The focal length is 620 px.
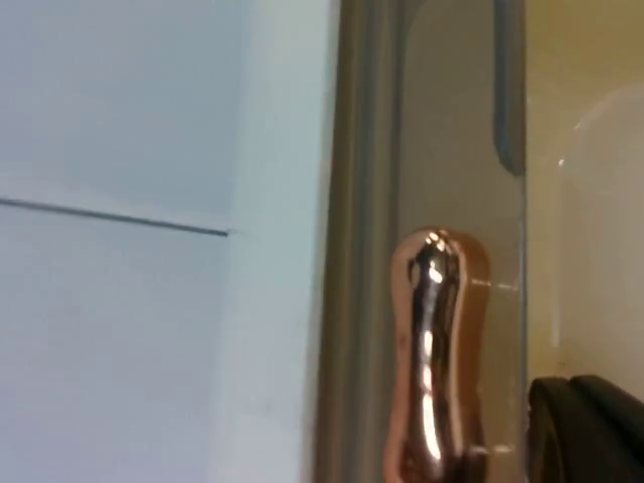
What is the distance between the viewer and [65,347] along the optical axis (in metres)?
0.348

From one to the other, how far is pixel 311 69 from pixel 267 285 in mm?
145

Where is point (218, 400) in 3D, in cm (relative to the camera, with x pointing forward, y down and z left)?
(41.4, 9.9, 7.2)

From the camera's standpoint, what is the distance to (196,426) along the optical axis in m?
0.408

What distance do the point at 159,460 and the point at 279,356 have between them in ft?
0.335

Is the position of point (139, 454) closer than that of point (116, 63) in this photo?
No

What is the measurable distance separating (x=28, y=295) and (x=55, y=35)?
0.135 m

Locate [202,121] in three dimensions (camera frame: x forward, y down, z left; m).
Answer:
(0.368, -0.078, 0.073)

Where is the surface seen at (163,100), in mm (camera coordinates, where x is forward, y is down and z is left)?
(351, -86, 92)

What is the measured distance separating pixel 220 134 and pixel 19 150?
0.367 ft

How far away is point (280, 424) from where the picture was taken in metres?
0.449

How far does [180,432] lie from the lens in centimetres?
40.2

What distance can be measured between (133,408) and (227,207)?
13.6cm

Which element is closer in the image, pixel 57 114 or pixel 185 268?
pixel 57 114

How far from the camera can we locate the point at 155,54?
1.124ft

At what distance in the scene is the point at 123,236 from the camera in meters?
0.355

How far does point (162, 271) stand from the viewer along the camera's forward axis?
0.373 m

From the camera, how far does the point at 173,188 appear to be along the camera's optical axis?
367mm

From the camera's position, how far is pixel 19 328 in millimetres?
332

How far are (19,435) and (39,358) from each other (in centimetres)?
4.4

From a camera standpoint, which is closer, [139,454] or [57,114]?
[57,114]
